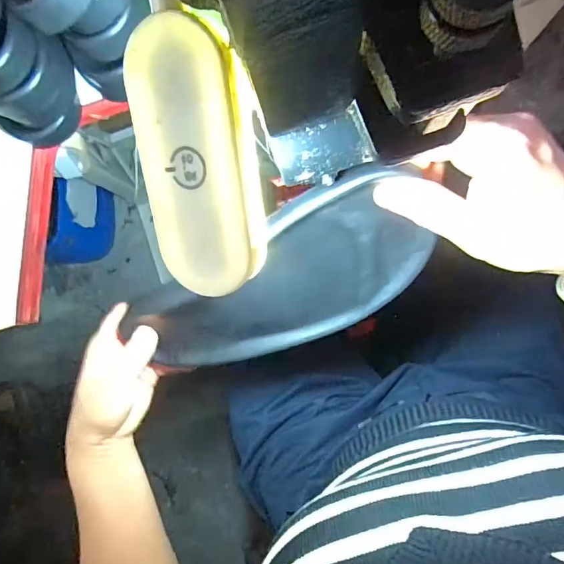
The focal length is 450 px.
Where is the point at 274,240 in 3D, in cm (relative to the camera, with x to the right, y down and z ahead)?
(-0.5, -2.5, 27.8)

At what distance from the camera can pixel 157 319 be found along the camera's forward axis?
375mm

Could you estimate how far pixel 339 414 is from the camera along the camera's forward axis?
49.8 cm

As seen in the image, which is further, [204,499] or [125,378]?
[204,499]

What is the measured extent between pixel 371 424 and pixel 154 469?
74.8cm

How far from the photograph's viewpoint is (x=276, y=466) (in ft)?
1.669

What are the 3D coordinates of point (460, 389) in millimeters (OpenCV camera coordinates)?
(203, 122, 515)

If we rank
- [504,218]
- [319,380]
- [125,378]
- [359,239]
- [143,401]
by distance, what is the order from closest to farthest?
[504,218] < [359,239] < [125,378] < [143,401] < [319,380]

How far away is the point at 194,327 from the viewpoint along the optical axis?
369 mm

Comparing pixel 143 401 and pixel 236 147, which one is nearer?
pixel 236 147

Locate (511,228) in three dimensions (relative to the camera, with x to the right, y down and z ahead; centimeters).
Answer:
(11.8, -2.8, 23.2)

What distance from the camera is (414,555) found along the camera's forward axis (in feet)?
0.775

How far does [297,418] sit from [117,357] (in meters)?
0.214

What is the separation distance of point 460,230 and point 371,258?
63 millimetres

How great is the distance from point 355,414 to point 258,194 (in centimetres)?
40.8

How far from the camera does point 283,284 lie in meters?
0.309

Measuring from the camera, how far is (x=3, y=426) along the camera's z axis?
991 millimetres

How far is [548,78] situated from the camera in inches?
26.62

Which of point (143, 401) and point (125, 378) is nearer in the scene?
point (125, 378)

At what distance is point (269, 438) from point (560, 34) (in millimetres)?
682

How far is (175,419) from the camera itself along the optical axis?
1064 millimetres

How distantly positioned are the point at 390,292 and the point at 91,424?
270 mm

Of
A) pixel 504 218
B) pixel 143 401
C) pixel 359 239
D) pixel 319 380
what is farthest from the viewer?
pixel 319 380
